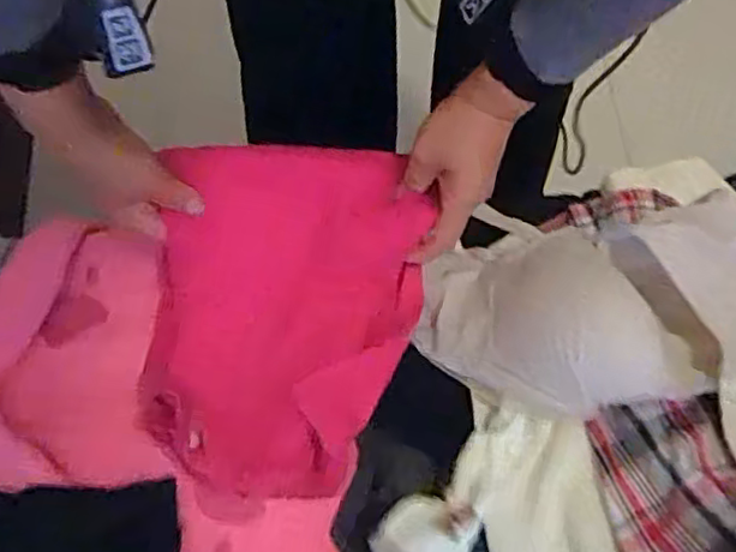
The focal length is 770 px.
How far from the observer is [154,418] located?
52.2 centimetres

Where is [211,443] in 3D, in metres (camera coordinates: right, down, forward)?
(-0.109, 0.117, 0.540)

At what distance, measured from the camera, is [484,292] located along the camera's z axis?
58.1 centimetres

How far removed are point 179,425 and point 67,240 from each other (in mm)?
226

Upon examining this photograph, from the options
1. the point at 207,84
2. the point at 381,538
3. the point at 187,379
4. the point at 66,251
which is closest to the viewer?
the point at 381,538

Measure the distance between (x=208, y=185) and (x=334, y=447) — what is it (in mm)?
212

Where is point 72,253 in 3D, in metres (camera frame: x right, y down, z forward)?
(-0.251, -0.019, 0.665)

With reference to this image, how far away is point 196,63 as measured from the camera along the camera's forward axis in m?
0.811

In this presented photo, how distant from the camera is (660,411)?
53.1 centimetres

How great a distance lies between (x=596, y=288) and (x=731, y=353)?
4.02 inches

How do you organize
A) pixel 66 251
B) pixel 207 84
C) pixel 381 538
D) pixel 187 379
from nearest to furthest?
pixel 381 538 → pixel 187 379 → pixel 66 251 → pixel 207 84

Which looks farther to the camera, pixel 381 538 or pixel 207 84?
pixel 207 84

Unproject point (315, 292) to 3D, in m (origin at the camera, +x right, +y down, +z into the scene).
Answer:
(-0.039, 0.012, 0.571)

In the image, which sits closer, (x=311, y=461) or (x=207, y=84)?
(x=311, y=461)

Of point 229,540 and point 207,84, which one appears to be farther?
point 207,84

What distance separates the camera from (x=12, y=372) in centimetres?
60.3

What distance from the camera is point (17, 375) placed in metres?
0.603

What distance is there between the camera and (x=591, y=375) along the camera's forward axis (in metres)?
0.505

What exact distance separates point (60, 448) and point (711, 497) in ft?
1.519

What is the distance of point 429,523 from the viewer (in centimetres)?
48.9

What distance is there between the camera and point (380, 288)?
570mm

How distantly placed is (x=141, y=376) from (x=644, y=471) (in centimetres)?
37.8

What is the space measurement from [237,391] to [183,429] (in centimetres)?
4.4
